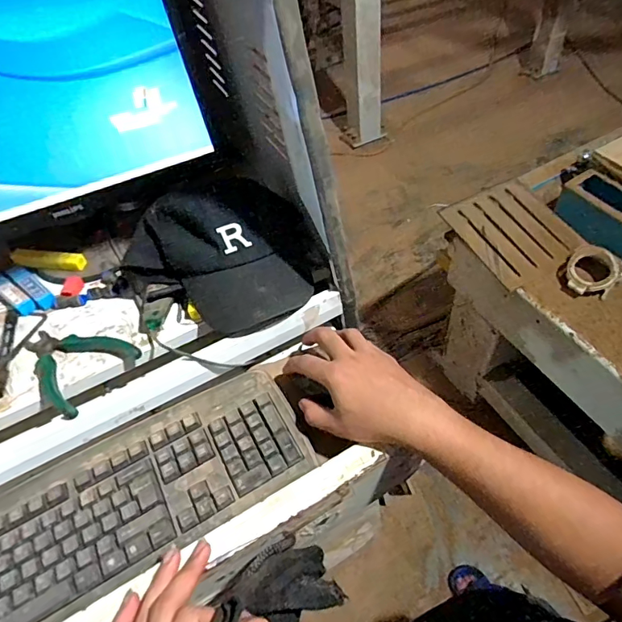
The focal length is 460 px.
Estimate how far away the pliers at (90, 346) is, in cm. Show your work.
Edges: (26, 349), (140, 349)
Actual size across the line of sight ≈ 13.1 cm
Size in pixels = 140 - 26 = 114 px
Distance from the camera = focal length * actual size / size in pixels = 460 * 13.1 / 114 = 52.9 cm
